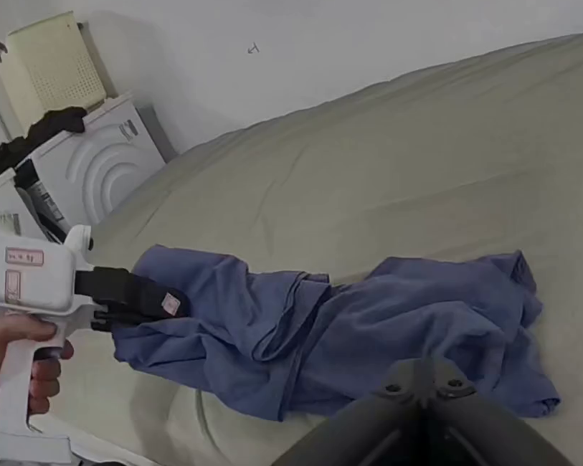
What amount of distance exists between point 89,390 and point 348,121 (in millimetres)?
788

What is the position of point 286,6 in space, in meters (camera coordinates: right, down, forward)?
(-0.058, -0.765, 1.268)

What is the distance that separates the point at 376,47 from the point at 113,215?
1.030 meters

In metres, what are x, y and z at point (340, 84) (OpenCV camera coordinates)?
(0.154, -0.514, 1.355)

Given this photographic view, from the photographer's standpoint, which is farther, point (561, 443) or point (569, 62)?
point (569, 62)

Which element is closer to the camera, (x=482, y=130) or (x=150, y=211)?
(x=482, y=130)

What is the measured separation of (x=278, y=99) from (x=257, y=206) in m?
0.857

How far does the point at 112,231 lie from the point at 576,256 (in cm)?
117.7

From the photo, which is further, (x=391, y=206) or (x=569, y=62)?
(x=569, y=62)

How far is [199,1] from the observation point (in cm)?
139.1

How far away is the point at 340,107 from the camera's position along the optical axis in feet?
3.638

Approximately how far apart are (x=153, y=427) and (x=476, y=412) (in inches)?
17.49

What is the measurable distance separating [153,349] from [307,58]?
120.5 centimetres

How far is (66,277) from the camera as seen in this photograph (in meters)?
0.349

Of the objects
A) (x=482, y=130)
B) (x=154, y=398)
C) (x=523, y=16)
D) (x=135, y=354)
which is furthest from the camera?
(x=523, y=16)

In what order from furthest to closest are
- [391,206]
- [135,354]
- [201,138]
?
[201,138], [391,206], [135,354]

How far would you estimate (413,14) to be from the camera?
110.5 centimetres

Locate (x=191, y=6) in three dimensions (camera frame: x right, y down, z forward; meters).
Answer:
(-0.442, -0.844, 1.418)

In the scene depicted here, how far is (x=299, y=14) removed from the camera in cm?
126.7

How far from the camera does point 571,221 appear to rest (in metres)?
0.334

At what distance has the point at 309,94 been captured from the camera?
56.34 inches

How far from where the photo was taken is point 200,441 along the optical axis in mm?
375

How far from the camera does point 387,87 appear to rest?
3.547ft
